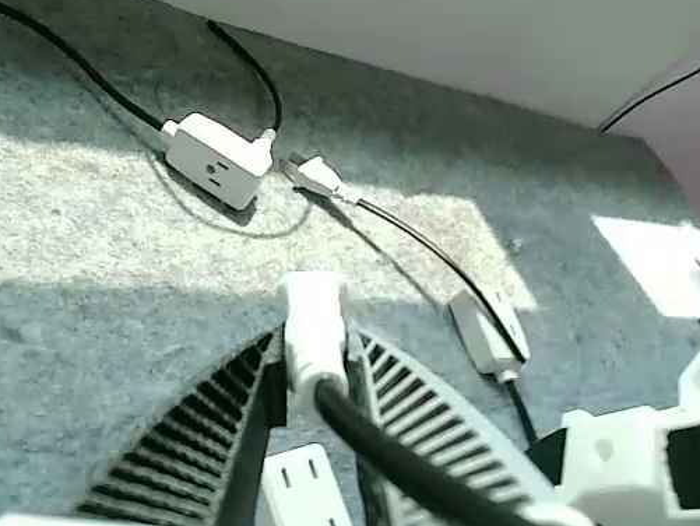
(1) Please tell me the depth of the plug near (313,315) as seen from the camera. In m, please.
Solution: 0.130 m
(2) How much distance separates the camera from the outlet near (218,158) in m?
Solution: 0.318 m
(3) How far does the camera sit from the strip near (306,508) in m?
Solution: 0.229 m
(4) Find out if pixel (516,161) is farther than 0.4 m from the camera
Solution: Yes
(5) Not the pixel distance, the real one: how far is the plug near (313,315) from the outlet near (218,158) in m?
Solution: 0.207 m
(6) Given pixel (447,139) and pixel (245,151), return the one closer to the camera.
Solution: Pixel (245,151)
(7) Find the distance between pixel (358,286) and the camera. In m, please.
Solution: 0.345 m
